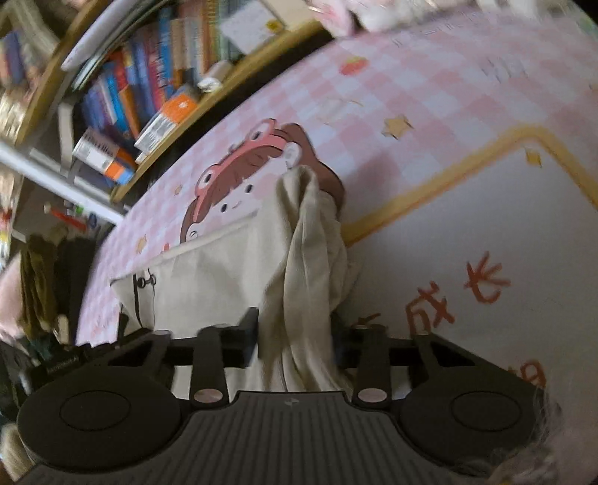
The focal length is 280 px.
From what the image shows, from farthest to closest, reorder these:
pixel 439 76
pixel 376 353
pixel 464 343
pixel 439 76 → pixel 464 343 → pixel 376 353

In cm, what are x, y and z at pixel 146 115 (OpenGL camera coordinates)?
(-28.8, 27.0, -46.5)

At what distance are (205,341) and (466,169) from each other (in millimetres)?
178

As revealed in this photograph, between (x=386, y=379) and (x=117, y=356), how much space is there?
7.7 centimetres

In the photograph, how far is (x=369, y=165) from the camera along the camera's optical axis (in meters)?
0.201

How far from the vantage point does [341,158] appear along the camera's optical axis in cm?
22.2

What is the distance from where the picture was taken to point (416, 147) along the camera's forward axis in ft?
0.594

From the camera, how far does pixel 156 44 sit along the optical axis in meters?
0.348

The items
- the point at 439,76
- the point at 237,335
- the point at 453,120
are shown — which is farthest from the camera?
the point at 439,76

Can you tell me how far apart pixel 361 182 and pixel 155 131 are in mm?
429

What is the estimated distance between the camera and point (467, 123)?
161 mm

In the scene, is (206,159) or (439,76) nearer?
(439,76)

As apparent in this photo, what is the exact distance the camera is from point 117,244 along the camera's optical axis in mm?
517

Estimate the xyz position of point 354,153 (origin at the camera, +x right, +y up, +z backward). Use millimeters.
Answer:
(54, 78, -216)

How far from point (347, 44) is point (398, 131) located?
0.213m

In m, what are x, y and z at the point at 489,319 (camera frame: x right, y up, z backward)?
(0.103, -0.036, -0.114)

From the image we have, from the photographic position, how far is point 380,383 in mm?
61

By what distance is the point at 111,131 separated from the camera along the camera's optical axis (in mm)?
469

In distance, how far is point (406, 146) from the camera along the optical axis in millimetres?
187

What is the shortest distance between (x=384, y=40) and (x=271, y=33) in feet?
0.676

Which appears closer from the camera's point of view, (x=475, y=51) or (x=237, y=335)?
(x=237, y=335)

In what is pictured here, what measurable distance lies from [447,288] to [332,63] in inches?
12.30

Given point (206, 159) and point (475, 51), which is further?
point (206, 159)
